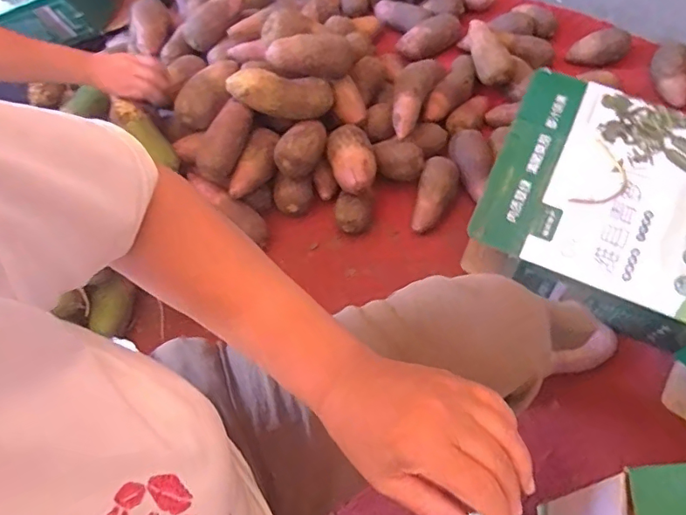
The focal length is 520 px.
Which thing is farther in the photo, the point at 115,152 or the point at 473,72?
the point at 473,72

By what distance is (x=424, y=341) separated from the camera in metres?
0.428

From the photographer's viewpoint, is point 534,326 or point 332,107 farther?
point 332,107

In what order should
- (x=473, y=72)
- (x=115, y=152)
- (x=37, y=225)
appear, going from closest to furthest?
(x=37, y=225) < (x=115, y=152) < (x=473, y=72)

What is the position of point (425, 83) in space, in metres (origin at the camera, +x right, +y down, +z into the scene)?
(0.162, -0.343, 0.982)

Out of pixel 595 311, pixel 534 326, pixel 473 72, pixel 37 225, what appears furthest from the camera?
pixel 473 72

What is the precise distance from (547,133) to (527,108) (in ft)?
0.172

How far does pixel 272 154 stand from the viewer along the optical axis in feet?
3.097

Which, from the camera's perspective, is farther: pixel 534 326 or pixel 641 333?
pixel 641 333

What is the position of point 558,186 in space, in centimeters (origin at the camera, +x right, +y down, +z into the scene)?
(33.6, -11.4, 79.3)

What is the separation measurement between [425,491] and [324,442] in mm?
141

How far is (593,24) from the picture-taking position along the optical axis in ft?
3.729

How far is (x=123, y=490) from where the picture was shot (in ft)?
0.738

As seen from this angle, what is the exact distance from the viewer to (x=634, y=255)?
2.457ft

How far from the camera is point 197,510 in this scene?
26.0 centimetres

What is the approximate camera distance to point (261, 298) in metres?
0.341

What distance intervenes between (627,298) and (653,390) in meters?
0.173

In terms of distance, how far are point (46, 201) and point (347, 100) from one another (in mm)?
799

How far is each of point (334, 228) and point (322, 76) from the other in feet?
0.920

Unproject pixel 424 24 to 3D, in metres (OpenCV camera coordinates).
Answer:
(0.186, -0.530, 1.130)

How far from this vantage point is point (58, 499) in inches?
7.73

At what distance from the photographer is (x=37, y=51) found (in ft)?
2.547

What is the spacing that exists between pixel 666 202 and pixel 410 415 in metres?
0.654
